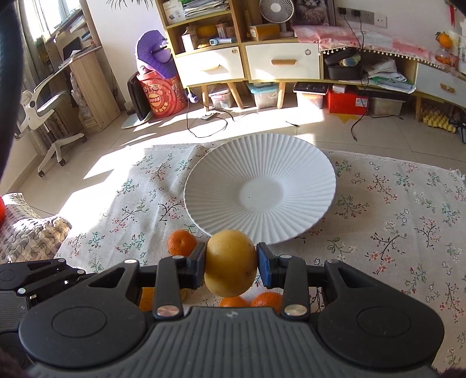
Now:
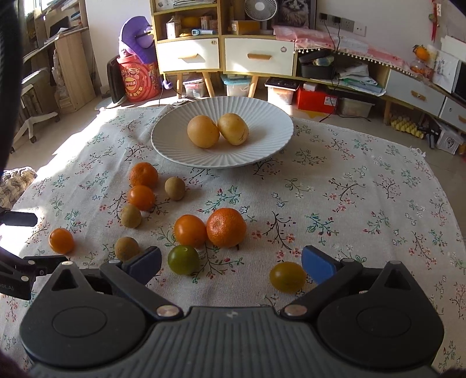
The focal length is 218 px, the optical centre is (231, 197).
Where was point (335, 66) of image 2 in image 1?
[362, 64]
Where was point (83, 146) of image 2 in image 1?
[113, 196]
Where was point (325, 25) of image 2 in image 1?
[345, 19]
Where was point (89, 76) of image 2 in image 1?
[111, 94]
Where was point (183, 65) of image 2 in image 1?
[206, 77]
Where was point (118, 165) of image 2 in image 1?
[153, 225]
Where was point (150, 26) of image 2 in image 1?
[165, 40]
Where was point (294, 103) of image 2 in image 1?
[325, 106]
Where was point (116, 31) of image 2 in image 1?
[131, 48]
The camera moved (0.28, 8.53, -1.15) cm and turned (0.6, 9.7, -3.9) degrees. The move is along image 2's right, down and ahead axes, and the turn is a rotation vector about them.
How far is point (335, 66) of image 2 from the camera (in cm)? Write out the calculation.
Match in image 1: (362, 64)
Lens distortion: too large to triangulate
Estimated depth ≈ 89.3 cm
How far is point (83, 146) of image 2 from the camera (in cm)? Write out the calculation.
Match in image 1: (113, 196)
Lens distortion: too large to triangulate
Estimated depth ≈ 34.9 cm
